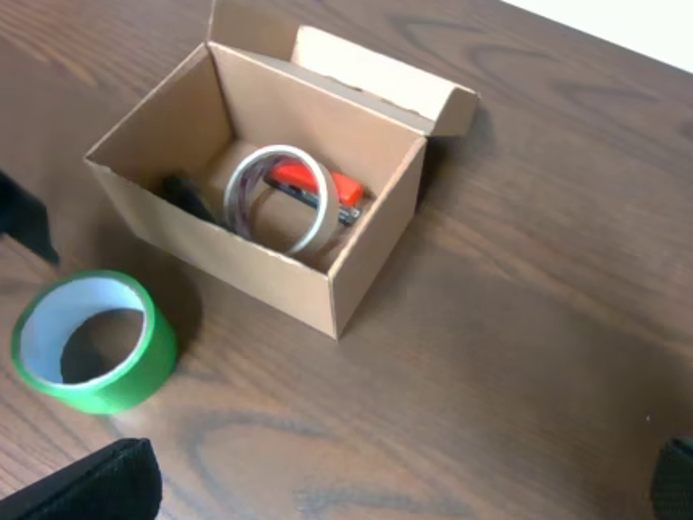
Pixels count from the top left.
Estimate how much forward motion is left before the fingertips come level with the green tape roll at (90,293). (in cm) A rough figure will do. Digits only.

26

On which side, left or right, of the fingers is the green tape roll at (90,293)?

left

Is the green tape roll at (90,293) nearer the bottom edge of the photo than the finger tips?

no

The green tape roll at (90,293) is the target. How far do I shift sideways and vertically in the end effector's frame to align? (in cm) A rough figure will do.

left 22, down 9

